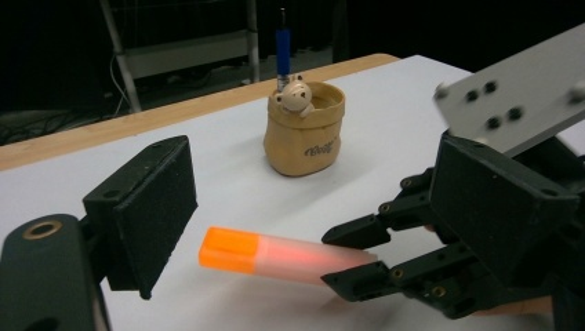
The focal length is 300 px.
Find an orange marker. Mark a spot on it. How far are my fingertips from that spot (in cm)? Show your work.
Where the fingertips would meet: pixel (318, 171), depth ≈ 11.2 cm
Orange marker: pixel (236, 251), depth ≈ 18.3 cm
Ahead = object depth - fingertip depth = 18.3 - 11.2 = 7.1 cm
Right of the fingertips ≈ -4.4 cm
Down from the fingertips ≈ 5.0 cm
Distance = sqrt(ahead^2 + right^2 + down^2) = sqrt(7.1^2 + (-4.4)^2 + 5.0^2) = 9.7 cm
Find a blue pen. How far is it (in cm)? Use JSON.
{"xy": [283, 36], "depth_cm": 24.9}
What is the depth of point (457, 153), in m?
0.084
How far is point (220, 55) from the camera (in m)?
1.810
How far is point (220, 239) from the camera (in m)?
0.186
